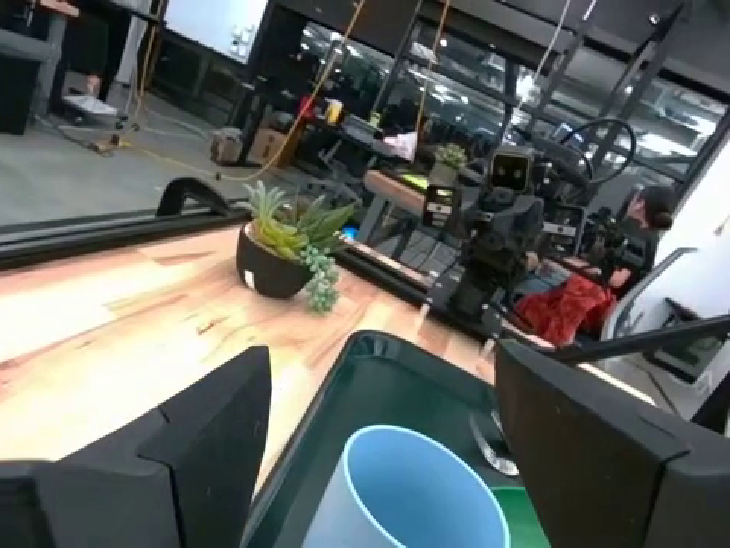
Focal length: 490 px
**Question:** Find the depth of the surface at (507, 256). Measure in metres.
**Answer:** 0.72 metres

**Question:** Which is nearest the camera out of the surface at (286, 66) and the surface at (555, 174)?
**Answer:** the surface at (555, 174)

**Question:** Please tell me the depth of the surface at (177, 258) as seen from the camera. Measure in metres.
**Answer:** 0.55 metres

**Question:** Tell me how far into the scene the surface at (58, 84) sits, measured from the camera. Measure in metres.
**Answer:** 3.40 metres

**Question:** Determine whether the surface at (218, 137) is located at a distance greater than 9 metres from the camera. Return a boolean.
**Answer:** false

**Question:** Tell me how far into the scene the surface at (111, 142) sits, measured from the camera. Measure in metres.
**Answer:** 3.59 metres

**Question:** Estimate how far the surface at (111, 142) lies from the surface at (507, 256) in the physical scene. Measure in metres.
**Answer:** 3.70 metres

